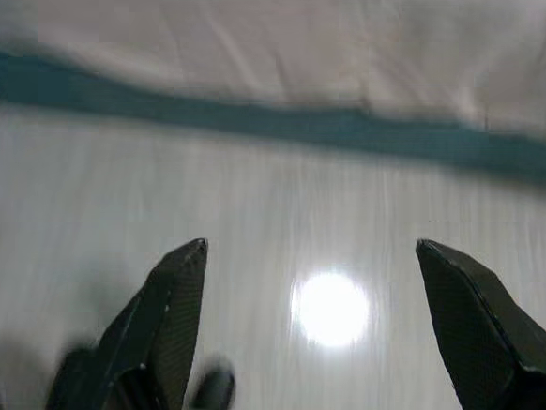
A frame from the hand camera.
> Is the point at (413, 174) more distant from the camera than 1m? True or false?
false
